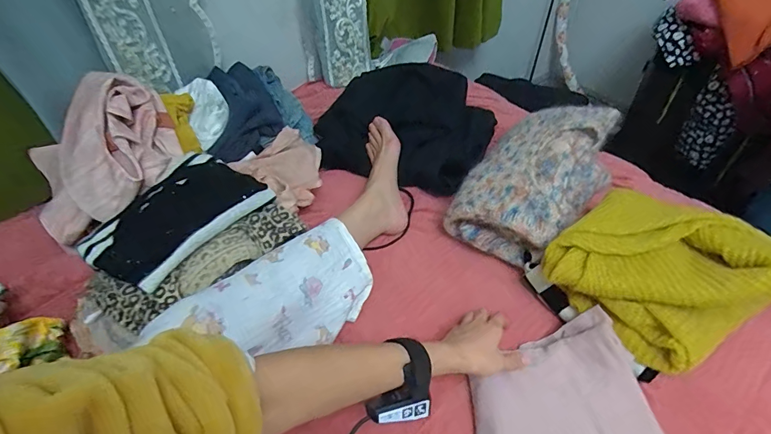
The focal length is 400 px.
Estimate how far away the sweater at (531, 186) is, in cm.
69.7
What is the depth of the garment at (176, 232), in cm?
59.3
